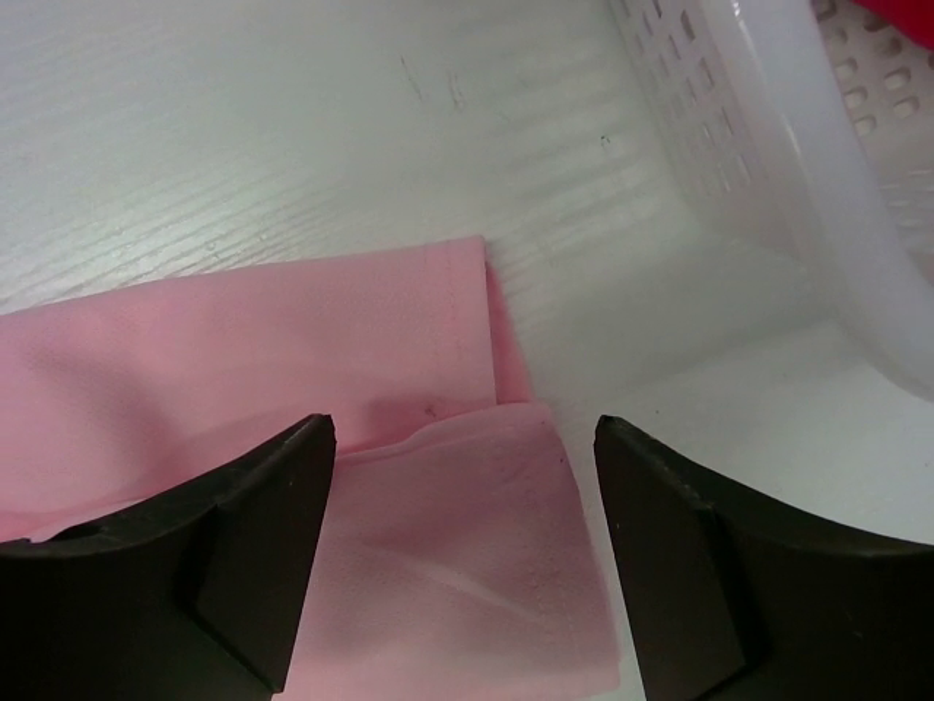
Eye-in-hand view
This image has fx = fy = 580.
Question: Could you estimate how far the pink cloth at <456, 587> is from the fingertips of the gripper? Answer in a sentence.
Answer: That's about 5.5cm.

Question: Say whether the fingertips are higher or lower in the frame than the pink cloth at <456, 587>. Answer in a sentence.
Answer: In the frame, the fingertips appear higher than the pink cloth at <456, 587>.

